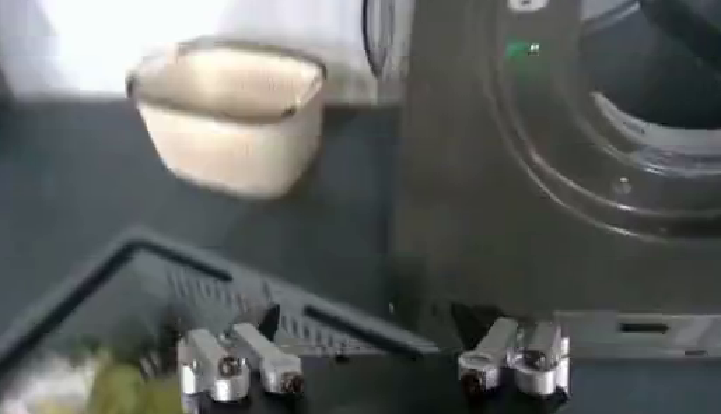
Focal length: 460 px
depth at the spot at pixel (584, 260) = 23.0 inches.
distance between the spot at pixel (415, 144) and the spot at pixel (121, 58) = 43.9 inches.
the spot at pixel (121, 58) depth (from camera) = 50.1 inches.
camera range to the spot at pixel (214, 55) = 42.1 inches.
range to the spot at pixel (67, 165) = 44.1 inches.
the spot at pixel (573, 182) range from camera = 20.9 inches.
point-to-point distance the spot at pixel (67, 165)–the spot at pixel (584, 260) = 45.4 inches.
